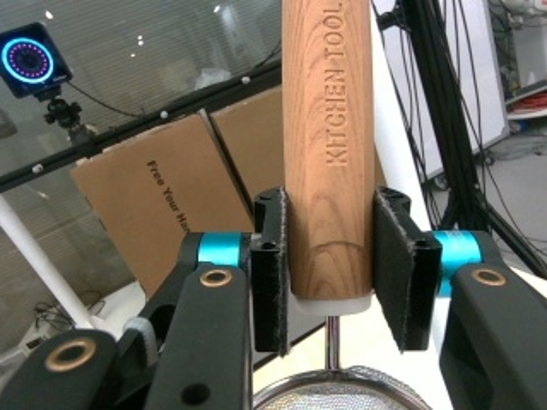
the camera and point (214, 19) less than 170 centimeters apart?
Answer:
no
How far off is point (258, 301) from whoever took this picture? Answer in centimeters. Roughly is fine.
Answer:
8 centimeters
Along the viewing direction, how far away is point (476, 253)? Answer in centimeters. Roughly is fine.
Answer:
8 centimeters
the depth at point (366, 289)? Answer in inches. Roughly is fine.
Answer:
4 inches
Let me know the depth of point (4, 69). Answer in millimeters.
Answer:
810 millimeters
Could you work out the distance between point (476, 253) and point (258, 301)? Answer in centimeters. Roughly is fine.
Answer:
5 centimeters
